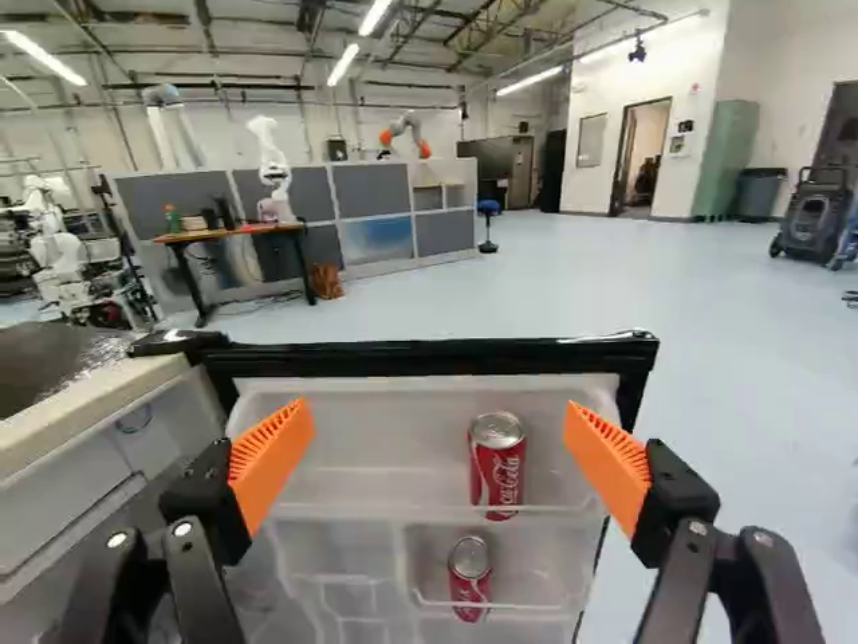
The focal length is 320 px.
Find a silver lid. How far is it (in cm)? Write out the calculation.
Position in the image: (496, 430)
Endpoints: (470, 434), (520, 426)
Span in pixels = sqrt((520 - 470)**2 + (434 - 426)**2) = 51 px
Physical span ~ 5.0 cm
Depth = focal length * physical span / span in pixels = 320 * 5.0 / 51 = 31.4 cm
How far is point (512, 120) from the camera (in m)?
8.74
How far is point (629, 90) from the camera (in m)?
6.02
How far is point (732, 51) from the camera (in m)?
4.69
